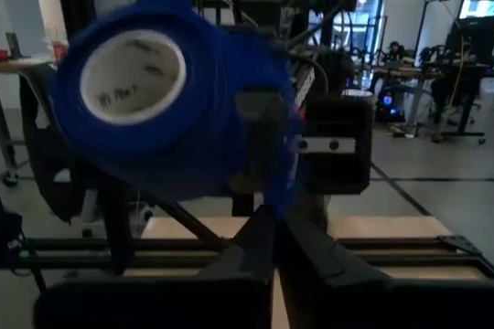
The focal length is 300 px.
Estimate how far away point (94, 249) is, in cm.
62.0
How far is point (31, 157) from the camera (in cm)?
127.2
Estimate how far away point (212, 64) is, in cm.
8.1
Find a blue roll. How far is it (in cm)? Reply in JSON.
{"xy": [156, 69], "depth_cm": 8.8}
